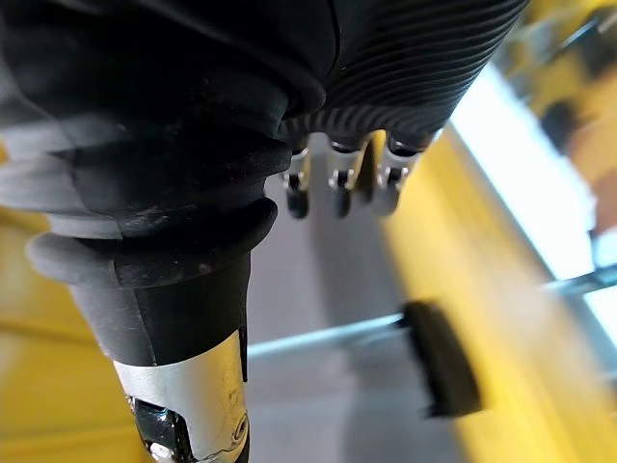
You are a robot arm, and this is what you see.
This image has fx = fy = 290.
Input: whats closer to the camera pixel (168, 298) or pixel (238, 361)
Output: Closer: pixel (168, 298)
Input: Pixel (199, 435) is how far from the camera?
Output: Approximately 9.3 cm.
Input: Depth estimate for pixel (171, 443), please.
Output: Its depth is about 9.2 cm.
Input: From this vantage point, how far off is pixel (434, 49)?
Output: That's 6.1 cm.
Input: Tell me how far it is between pixel (144, 263) and pixel (199, 435).
Output: Best guess: 6.7 cm.
Input: Less than 3 cm between the lens and pixel (144, 263)? Return a boolean.
Output: False
Input: Find the depth of pixel (182, 339).
Output: Close to 7.7 cm.
